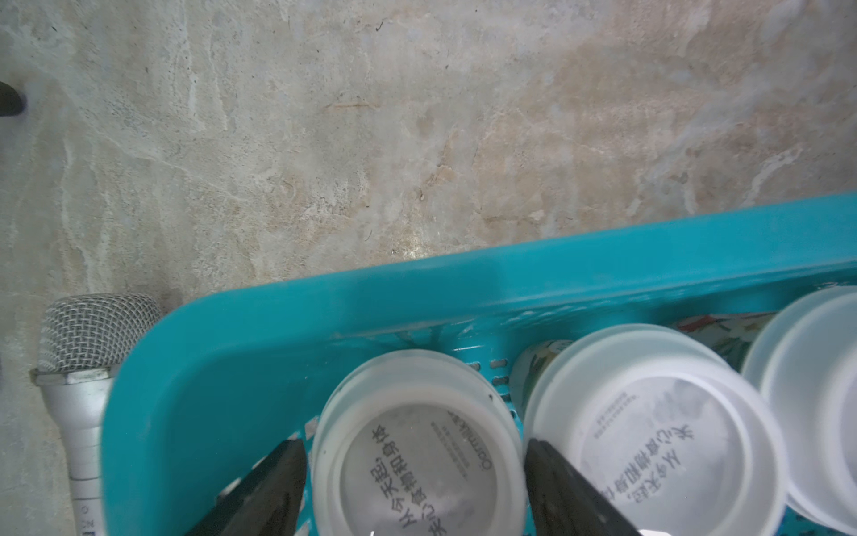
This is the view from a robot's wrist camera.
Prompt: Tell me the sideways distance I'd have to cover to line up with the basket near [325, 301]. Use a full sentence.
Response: Centering the tool tip on the basket near [325, 301] calls for a sideways translation of 2.2 centimeters to the left.

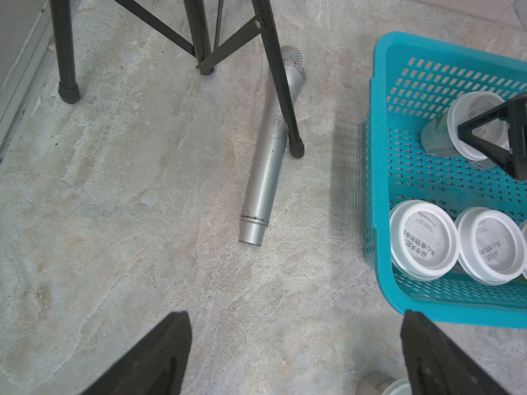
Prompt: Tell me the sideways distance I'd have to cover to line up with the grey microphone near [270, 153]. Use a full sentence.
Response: Centering the tool tip on the grey microphone near [270, 153] calls for a sideways translation of 3.2 centimeters to the left.

